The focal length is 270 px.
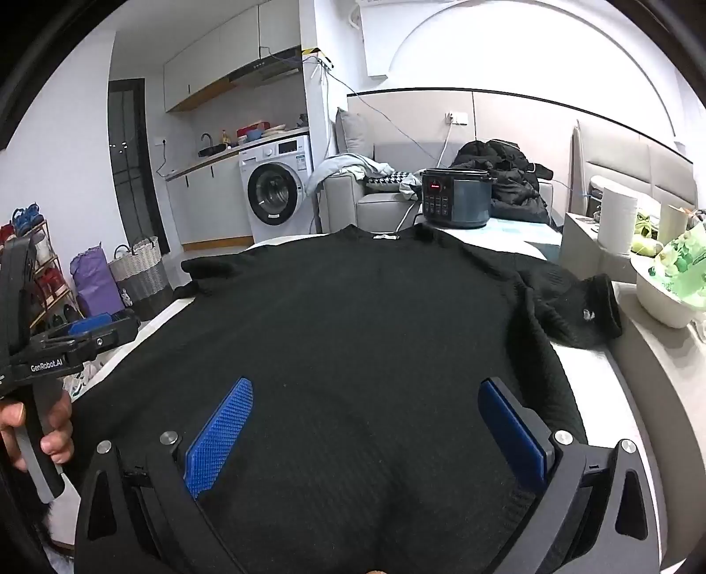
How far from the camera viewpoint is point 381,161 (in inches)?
84.26

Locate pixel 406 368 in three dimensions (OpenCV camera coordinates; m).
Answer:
(0.040, 0.058, 0.239)

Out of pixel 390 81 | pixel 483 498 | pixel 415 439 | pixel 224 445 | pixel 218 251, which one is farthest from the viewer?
pixel 218 251

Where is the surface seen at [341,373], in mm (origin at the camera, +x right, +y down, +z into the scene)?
(-19, 62, 239)

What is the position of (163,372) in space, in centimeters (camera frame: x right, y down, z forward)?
(-23.0, 7.9, 24.3)

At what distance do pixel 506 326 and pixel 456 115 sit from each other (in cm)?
235.6

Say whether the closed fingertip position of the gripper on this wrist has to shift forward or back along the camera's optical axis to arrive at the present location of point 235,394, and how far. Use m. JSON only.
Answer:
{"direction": "back", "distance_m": 0.028}

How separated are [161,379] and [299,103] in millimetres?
2716

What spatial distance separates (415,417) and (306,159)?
7.623 feet

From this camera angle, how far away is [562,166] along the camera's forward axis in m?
1.671

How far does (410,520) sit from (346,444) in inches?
2.85

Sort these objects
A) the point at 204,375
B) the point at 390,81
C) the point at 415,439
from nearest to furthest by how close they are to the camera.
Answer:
the point at 415,439
the point at 204,375
the point at 390,81

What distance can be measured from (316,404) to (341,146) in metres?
2.353

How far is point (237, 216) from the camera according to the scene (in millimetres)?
2414

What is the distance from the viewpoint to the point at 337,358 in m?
0.258

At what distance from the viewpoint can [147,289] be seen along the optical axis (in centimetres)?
126.6

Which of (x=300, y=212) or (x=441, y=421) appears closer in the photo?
(x=441, y=421)

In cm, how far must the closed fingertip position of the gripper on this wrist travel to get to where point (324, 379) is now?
11.6

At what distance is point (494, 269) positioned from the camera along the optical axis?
37.9 centimetres

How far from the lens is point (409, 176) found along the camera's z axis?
1.691 meters

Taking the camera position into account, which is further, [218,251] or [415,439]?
[218,251]

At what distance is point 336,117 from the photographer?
1.938m

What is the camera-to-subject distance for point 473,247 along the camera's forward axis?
45.0cm

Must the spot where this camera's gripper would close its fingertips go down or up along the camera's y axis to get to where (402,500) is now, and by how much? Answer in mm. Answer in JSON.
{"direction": "down", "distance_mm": 84}

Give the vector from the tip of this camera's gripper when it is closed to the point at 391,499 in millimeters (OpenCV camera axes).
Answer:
(17, 84, 6)

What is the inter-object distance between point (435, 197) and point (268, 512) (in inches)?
41.96
